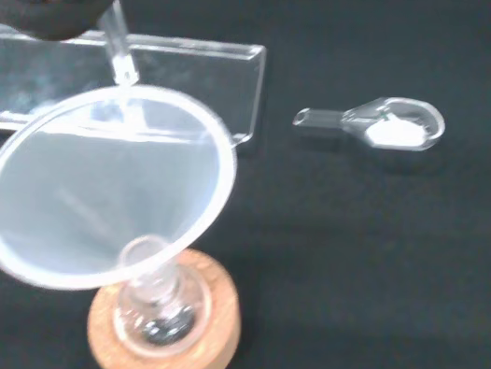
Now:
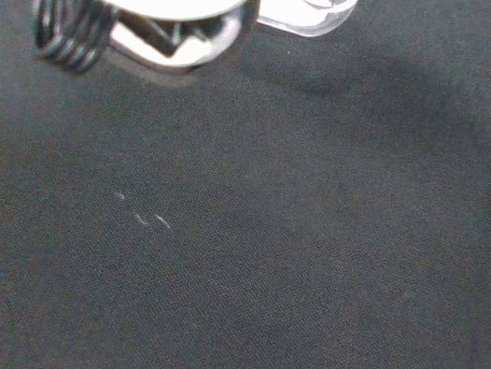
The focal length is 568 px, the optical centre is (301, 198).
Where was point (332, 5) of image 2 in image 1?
[429, 134]
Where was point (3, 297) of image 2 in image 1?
[341, 289]
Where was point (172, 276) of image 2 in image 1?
[405, 267]
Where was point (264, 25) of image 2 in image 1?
[398, 150]
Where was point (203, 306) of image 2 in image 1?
[423, 276]
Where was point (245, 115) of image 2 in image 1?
[406, 192]
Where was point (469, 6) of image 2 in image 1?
[489, 118]
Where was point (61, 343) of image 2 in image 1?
[372, 302]
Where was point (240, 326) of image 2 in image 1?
[442, 281]
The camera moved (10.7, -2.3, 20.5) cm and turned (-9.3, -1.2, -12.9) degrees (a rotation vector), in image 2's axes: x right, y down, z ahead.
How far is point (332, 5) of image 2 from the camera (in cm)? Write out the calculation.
Same point in image 1: (429, 134)
Lens distortion: small
Corrected for the turn = (429, 134) rotated by (9.3, 1.2, 12.9) degrees = (467, 71)
Parallax in x = 467 − 332 = 135 px
Pixels from centre = 467 − 301 = 166 px
Depth = (focal length × move right − pixels from centre × move ahead) / parallax = (568 × 10.7 − 166 × 20.5) / 135 = (6077.6 − 3403) / 135 = 2674.6 / 135 = 19.8 cm
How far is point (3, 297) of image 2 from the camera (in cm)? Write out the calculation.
Same point in image 1: (341, 289)
Lens distortion: small
Corrected for the turn = (341, 289) rotated by (9.3, 1.2, 12.9) degrees = (341, 205)
Parallax in x = 341 − 3 = 338 px
Pixels from centre = 341 − 301 = 40 px
Depth = (focal length × move right − pixels from centre × move ahead) / parallax = (568 × 10.7 − 40 × 20.5) / 338 = (6077.6 − 820) / 338 = 5257.6 / 338 = 15.6 cm
